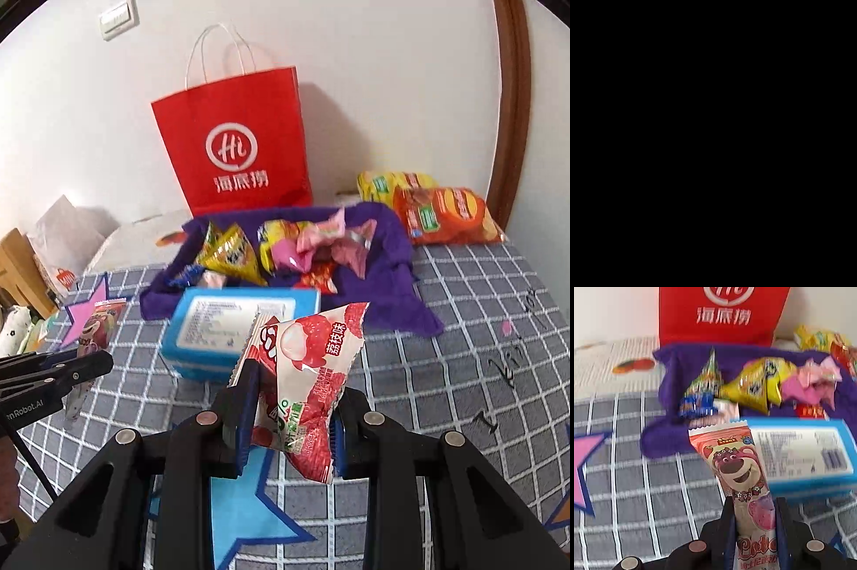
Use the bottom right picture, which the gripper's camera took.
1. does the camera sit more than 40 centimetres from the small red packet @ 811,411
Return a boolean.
false
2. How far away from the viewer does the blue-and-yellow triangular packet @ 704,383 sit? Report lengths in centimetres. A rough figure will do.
About 31 centimetres from the camera.
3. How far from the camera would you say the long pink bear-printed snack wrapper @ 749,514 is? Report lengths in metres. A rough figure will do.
Roughly 0.10 metres.
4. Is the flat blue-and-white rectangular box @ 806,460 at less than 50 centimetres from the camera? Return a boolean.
true
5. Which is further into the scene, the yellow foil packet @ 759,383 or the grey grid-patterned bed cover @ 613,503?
The yellow foil packet is deeper.
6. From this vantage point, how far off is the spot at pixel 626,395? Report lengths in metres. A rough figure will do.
Roughly 0.33 metres.
